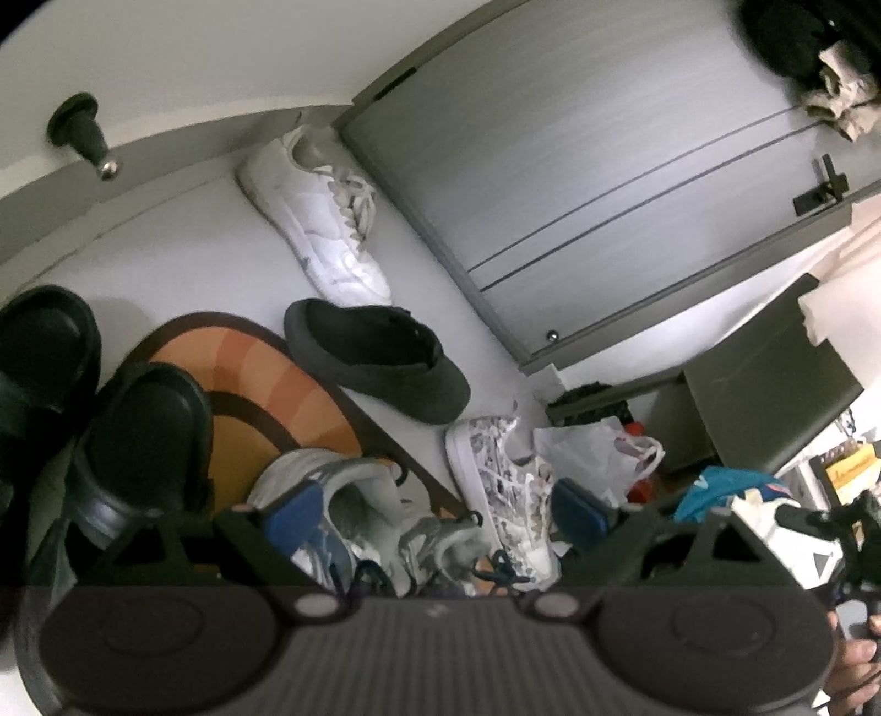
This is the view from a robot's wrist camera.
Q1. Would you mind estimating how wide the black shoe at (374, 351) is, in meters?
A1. 0.107 meters

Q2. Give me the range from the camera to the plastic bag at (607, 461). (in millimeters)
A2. 750 millimeters

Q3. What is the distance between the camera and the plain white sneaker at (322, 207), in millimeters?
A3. 425 millimeters

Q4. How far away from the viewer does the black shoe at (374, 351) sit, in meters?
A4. 0.463 meters

